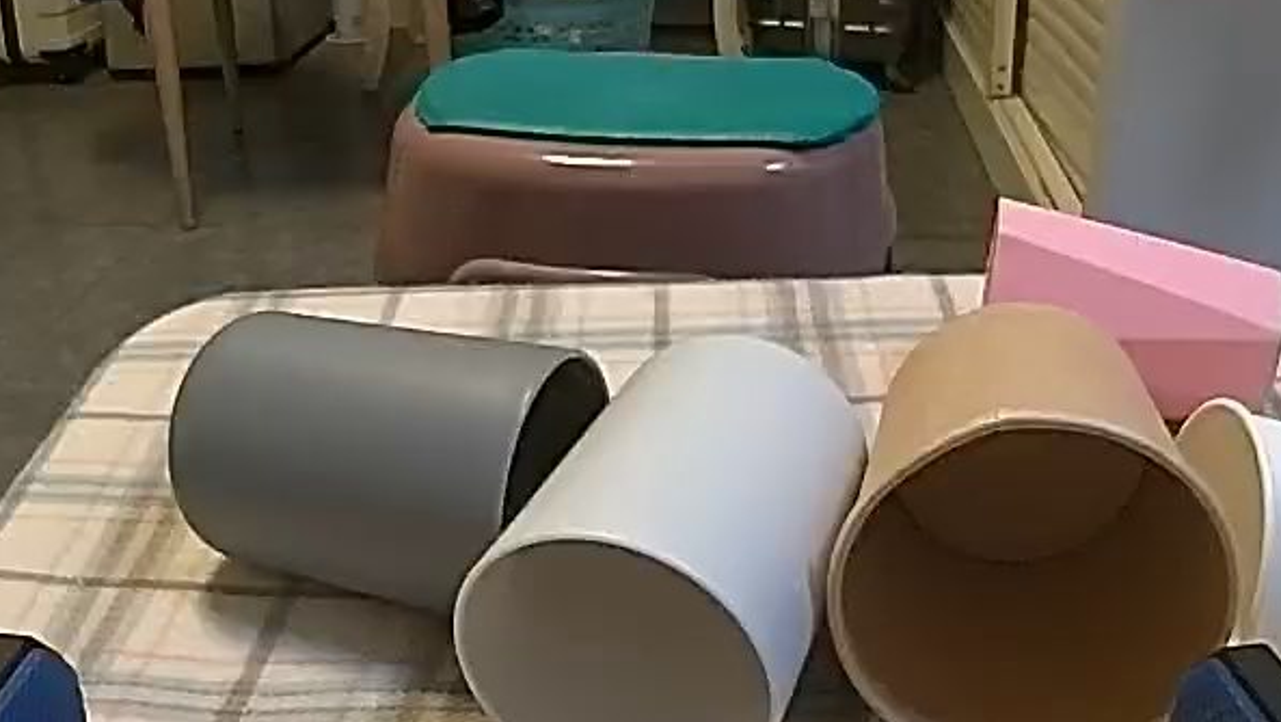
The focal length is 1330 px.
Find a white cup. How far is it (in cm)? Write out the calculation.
Location: (642, 612)
Edges: (557, 467), (803, 665)
Span in pixels = √((803 - 557)² + (665 - 467)²) = 316 px
True span ≈ 6.5 cm
Depth = focal length × true span / span in pixels = 1330 × 6.5 / 316 = 27.4 cm
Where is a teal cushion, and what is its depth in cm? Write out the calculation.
Location: (534, 96)
Edges: (420, 90), (878, 106)
Span in pixels = √((878 - 420)² + (106 - 90)²) = 458 px
True span ≈ 30.9 cm
Depth = focal length × true span / span in pixels = 1330 × 30.9 / 458 = 89.7 cm
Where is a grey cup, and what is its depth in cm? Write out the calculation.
Location: (353, 457)
Edges: (359, 590), (401, 329)
Span in pixels = √((401 - 359)² + (590 - 329)²) = 264 px
True span ≈ 6.5 cm
Depth = focal length × true span / span in pixels = 1330 × 6.5 / 264 = 32.7 cm
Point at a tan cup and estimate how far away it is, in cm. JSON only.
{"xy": [1025, 573], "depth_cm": 33.4}
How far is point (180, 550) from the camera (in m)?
0.362
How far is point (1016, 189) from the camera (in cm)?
183.1
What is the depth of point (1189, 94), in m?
1.243
